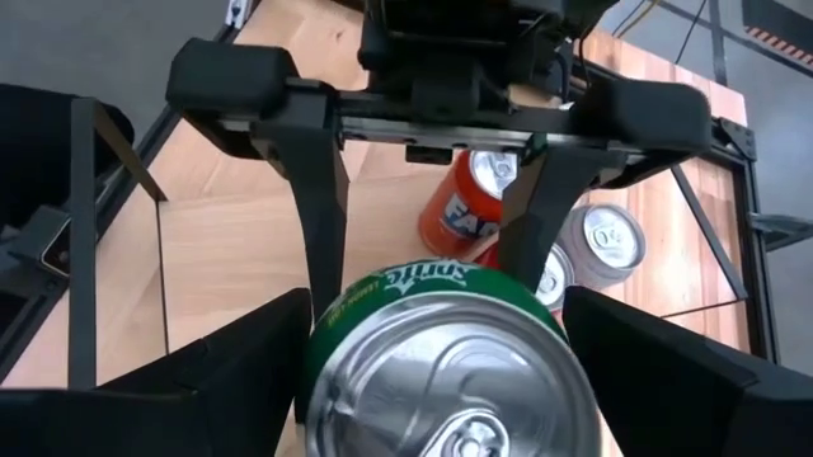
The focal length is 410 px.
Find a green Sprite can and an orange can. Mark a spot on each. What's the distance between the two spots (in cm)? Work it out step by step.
Green Sprite can: at (445, 375), depth ≈ 7.1 cm
Orange can: at (459, 220), depth ≈ 32.6 cm
Difference in the image plane ≈ 5.0 cm
Depth difference = 32.6 - 7.1 = 25.5 cm
Straight-line distance = √(difference in the image plane² + depth difference²) = √(5.0² + 25.5²) = 26.0 cm
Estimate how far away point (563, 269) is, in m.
0.282
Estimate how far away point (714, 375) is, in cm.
6.1
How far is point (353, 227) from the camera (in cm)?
39.6
